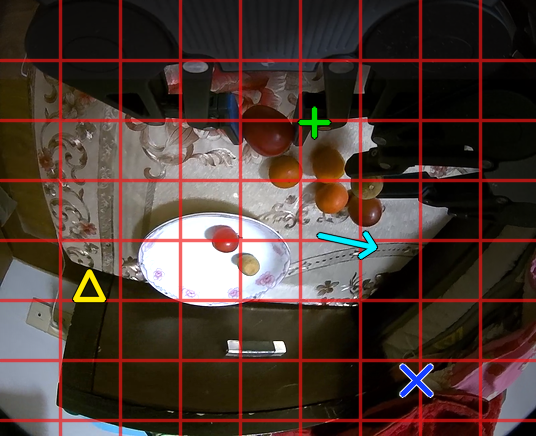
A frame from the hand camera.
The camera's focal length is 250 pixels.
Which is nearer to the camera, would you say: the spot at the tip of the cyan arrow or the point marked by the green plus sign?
The point marked by the green plus sign is in front.
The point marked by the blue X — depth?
I'd estimate 11.6 inches.
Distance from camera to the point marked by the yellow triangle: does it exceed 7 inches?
Yes
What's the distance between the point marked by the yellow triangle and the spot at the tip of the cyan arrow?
Around 17.0 inches, point to point.
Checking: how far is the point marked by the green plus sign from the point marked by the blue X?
Best guess: 18.7 inches.
